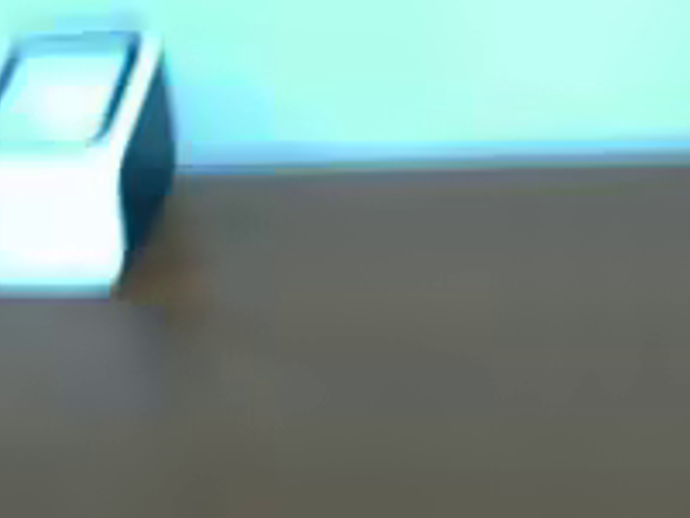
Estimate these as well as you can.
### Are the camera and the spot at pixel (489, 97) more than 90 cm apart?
nope

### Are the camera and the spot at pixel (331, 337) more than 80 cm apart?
nope

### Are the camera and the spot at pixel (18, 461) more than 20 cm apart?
yep

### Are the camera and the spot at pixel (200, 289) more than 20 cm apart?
yep

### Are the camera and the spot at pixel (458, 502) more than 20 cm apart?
yep

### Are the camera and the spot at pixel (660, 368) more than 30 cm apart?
yep

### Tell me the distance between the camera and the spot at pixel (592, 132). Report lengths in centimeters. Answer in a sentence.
Relative to the camera, the spot at pixel (592, 132) sits at a depth of 61.7 cm.

